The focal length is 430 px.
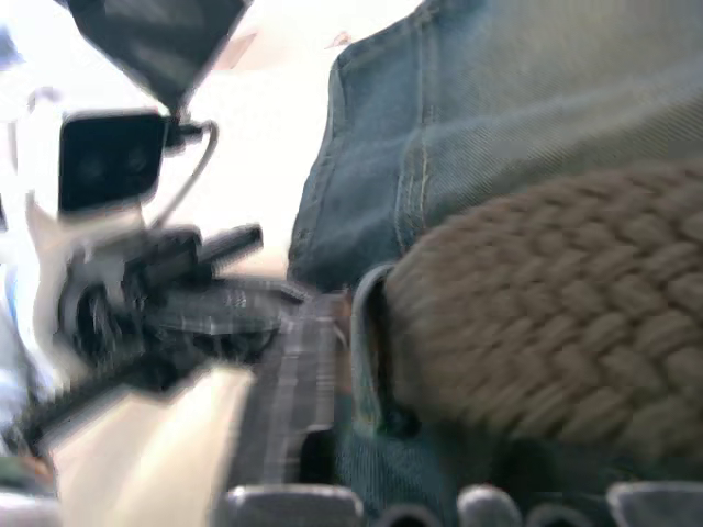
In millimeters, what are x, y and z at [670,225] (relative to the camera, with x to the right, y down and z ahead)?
(48, -6, 65)

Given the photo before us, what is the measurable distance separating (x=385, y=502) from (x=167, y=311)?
0.088 meters

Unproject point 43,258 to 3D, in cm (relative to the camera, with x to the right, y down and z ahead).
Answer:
(-10.7, -0.1, 14.8)

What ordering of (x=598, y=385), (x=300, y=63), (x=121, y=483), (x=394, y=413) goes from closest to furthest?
(x=598, y=385), (x=394, y=413), (x=121, y=483), (x=300, y=63)

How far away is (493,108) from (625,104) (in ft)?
0.172

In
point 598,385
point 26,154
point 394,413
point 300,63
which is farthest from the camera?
point 300,63

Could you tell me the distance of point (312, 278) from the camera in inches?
8.06

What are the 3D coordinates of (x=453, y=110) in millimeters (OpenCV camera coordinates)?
(46, -69, 196)

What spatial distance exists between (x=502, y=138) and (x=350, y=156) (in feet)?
0.295

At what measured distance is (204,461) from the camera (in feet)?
0.675

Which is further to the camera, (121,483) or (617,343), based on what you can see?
(121,483)

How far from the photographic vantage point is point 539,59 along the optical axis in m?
0.173

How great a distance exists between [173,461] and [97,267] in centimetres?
12.6

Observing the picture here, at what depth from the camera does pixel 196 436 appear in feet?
0.721

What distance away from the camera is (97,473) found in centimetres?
26.7

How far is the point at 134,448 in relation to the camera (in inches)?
9.96

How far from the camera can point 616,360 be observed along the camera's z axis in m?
0.062

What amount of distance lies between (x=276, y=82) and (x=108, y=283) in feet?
0.972

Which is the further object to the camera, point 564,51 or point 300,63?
point 300,63

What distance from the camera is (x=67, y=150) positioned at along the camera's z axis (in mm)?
130

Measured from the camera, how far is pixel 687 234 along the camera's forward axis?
64 mm

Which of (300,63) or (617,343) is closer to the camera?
(617,343)

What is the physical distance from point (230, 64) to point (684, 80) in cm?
51.1
